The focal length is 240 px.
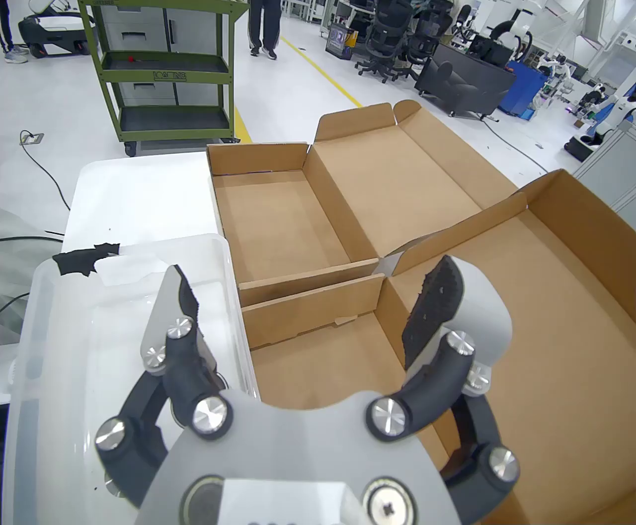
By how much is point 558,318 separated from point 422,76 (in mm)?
4036

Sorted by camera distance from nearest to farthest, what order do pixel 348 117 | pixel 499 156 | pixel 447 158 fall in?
pixel 447 158
pixel 348 117
pixel 499 156

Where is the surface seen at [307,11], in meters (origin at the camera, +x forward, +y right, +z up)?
(4.463, -0.037, 4.793)

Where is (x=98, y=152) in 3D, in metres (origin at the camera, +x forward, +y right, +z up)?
(1.379, -1.277, 0.602)

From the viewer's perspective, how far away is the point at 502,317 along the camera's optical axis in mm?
76

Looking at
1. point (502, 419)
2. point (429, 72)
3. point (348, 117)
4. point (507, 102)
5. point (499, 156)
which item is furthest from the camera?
point (507, 102)

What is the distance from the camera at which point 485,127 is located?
10.022 ft

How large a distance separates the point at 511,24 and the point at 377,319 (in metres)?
4.069

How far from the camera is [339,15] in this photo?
3.372 metres

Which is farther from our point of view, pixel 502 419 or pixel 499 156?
pixel 499 156

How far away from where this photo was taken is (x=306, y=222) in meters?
0.455

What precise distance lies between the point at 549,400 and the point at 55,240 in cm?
99.8

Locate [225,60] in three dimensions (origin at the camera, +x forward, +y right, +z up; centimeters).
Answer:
(133.6, -48.7, 111.7)

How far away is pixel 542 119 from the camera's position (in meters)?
3.974

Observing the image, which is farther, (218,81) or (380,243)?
(218,81)

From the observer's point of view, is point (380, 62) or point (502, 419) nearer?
point (502, 419)

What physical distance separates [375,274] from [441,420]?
19.2 centimetres

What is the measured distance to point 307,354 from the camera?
1.041ft

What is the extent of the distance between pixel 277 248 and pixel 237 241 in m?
0.068

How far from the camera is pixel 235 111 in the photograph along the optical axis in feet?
6.358

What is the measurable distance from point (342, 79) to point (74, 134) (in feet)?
9.281

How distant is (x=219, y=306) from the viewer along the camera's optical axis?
33.9cm

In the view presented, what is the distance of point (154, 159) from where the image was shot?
0.503 m
